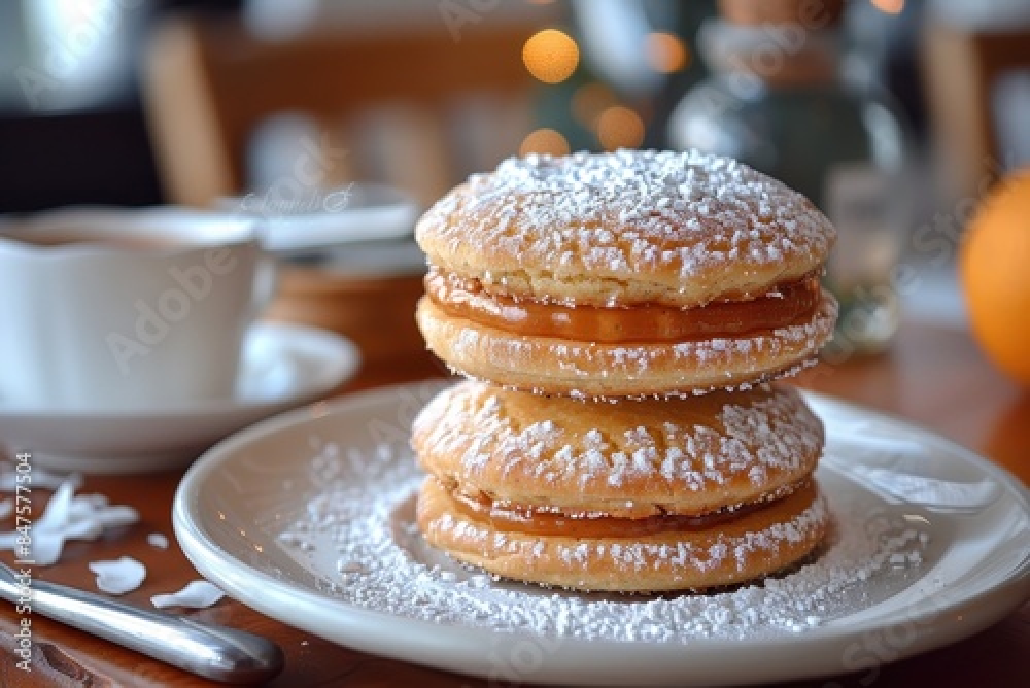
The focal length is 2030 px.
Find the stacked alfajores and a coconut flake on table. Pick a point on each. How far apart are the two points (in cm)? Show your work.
Stacked alfajores: pixel (623, 373), depth ≈ 33.4 cm
Coconut flake on table: pixel (190, 596), depth ≈ 34.0 cm
Difference in the image plane ≈ 8.1 cm
Depth difference = 34.0 - 33.4 = 0.6 cm
Straight-line distance = √(difference in the image plane² + depth difference²) = √(8.1² + 0.6²) = 8.1 cm
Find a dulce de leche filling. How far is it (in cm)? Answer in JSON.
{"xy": [627, 320], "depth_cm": 33.5}
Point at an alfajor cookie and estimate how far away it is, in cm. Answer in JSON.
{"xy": [627, 274], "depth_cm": 33.0}
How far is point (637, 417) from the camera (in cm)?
34.8
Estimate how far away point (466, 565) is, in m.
0.348
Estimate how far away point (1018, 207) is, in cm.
48.1
